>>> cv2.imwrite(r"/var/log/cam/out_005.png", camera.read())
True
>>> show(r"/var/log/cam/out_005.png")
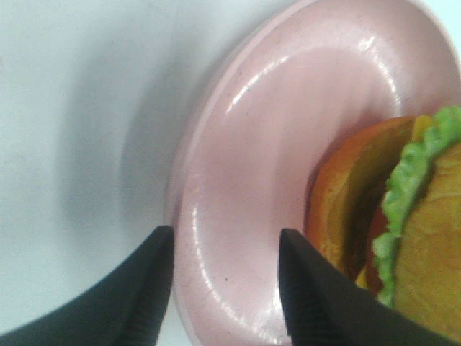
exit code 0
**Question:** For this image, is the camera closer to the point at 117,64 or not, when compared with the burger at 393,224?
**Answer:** Yes.

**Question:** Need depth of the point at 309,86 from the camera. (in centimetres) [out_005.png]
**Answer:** About 16.9 cm.

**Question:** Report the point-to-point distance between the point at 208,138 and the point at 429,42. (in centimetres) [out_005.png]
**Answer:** About 13.9 cm.

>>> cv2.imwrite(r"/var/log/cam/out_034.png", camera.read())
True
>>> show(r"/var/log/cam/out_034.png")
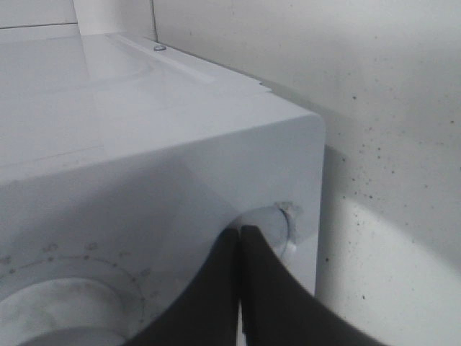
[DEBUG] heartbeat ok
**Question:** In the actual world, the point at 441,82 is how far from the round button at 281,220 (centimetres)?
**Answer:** About 6.2 cm.

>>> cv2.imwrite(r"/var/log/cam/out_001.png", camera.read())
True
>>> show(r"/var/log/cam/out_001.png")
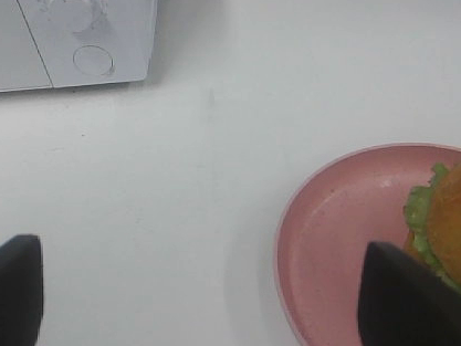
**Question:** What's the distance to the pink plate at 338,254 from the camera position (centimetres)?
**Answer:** About 40.7 cm.

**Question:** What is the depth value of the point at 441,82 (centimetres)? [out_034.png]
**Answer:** About 10.0 cm.

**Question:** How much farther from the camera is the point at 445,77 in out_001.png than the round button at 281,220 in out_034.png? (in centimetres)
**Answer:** 39.4 cm.

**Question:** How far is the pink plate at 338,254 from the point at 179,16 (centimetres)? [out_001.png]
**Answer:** About 33.2 cm.

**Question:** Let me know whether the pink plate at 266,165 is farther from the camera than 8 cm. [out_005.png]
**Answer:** Yes.

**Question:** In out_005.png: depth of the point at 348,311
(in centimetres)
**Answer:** About 7.5 cm.

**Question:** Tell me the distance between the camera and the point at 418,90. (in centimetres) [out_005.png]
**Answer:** About 20.6 cm.

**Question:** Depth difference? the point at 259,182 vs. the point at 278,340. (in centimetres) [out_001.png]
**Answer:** About 8.1 cm.

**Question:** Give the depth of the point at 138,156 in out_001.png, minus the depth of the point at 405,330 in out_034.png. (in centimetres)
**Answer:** 35.5 cm.

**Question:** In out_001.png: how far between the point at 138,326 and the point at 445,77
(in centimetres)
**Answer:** About 34.8 cm.

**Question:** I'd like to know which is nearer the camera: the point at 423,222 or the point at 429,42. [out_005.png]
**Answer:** The point at 423,222.

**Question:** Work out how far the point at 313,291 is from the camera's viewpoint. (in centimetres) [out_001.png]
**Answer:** About 39.2 cm.

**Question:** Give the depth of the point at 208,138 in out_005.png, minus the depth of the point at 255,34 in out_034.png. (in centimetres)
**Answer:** -3.7 cm.

